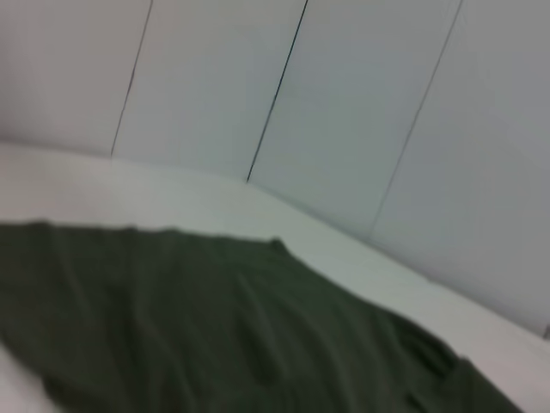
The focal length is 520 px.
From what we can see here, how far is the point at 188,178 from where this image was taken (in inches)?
45.58

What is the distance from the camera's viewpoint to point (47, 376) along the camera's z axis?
352 mm

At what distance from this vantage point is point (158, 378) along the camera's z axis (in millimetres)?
386

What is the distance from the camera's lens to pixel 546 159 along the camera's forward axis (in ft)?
3.027

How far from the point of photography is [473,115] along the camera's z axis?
1015 mm

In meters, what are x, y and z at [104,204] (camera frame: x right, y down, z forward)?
(-0.248, -0.008, 0.790)

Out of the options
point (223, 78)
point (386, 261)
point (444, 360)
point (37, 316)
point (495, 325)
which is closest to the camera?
point (37, 316)

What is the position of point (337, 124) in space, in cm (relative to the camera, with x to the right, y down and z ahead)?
(15.8, -19.9, 121.9)

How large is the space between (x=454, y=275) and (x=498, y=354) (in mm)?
306

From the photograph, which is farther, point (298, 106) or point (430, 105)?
point (298, 106)

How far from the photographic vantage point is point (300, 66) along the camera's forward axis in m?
1.296

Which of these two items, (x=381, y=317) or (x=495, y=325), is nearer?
(x=381, y=317)

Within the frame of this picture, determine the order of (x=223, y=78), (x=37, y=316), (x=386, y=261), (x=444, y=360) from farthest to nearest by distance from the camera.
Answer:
(x=223, y=78)
(x=386, y=261)
(x=444, y=360)
(x=37, y=316)

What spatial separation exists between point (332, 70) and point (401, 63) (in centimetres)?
17.6

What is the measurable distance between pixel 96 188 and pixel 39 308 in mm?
439

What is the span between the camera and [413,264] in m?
1.072

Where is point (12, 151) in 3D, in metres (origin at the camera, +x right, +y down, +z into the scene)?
(-0.438, -0.101, 0.902)

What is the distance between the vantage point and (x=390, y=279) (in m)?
0.924

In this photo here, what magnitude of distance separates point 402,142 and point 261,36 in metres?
0.425

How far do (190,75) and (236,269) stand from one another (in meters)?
0.618

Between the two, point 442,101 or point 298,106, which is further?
point 298,106

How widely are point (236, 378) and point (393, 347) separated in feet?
0.773

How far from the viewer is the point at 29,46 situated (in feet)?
3.049
